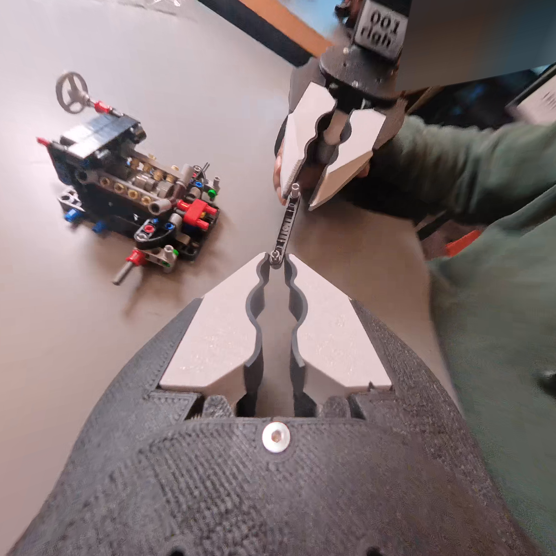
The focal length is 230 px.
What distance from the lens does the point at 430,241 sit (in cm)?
202.4

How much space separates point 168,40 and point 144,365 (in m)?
0.45

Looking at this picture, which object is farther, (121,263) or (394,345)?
(121,263)

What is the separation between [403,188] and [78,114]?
38.4 centimetres

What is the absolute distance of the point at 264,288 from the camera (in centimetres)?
19.2

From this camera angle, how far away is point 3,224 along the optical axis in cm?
13.3

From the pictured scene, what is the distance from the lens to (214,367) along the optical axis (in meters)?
0.07

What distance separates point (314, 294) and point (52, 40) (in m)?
0.35

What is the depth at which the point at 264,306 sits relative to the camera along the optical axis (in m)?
0.18

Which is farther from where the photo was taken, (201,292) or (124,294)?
(201,292)

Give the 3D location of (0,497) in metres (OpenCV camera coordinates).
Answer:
(-0.106, 0.084, 0.090)

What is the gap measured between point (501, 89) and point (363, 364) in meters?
2.09

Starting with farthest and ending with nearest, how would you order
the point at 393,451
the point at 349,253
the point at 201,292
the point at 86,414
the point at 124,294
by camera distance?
the point at 349,253, the point at 201,292, the point at 124,294, the point at 86,414, the point at 393,451

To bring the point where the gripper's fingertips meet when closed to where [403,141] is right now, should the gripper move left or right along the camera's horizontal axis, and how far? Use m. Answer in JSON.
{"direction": "right", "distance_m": 0.160}

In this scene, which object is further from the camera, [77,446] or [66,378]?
[66,378]

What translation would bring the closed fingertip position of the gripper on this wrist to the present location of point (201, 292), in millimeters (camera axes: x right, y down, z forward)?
(-54, 25, 12)

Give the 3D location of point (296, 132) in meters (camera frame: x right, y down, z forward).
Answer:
(0.013, -0.101, 0.162)

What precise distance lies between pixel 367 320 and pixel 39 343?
15.5cm

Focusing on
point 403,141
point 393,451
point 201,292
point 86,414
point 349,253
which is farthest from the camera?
point 403,141

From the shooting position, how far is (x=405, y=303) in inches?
10.29

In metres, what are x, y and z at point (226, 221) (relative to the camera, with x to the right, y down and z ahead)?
(-0.046, -0.050, 0.207)

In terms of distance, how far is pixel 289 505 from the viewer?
4.1 centimetres

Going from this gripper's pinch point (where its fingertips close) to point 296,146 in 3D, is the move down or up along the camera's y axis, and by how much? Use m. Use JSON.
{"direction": "up", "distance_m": 0.075}

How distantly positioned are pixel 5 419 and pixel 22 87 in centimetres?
23.9

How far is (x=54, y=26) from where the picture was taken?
0.759 ft

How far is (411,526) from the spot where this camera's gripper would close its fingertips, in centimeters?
12.9

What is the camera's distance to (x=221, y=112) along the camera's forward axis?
0.952 ft
